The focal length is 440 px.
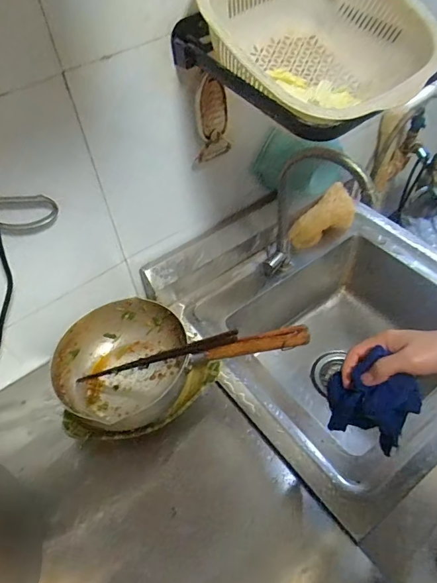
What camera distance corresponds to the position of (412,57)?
527 mm

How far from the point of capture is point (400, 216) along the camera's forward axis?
95.6 cm

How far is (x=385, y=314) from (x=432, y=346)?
47.4 centimetres

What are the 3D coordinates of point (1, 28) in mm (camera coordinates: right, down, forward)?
(-209, -254, 421)

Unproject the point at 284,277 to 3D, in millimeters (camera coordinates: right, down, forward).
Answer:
(122, -26, 810)

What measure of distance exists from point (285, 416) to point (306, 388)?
224mm

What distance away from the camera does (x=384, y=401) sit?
47.7 centimetres

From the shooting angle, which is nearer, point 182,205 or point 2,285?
point 2,285

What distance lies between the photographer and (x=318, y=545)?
53.2 centimetres

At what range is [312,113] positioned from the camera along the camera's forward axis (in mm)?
440

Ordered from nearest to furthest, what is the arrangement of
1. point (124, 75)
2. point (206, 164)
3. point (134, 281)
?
point (124, 75) < point (206, 164) < point (134, 281)

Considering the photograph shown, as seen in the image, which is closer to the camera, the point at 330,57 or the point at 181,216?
the point at 330,57

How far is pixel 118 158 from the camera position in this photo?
1.928ft

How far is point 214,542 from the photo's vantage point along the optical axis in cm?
54.4

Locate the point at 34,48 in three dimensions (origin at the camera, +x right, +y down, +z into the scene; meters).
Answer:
(-0.189, -0.250, 0.449)

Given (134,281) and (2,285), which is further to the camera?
(134,281)

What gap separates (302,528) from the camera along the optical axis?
1.787 ft

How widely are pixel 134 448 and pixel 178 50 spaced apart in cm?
53.5

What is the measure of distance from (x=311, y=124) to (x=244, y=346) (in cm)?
28.6

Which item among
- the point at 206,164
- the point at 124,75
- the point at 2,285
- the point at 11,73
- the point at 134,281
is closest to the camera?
the point at 11,73

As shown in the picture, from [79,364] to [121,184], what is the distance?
0.29 metres

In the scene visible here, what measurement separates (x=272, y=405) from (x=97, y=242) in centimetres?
35.8

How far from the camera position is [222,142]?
0.66 metres
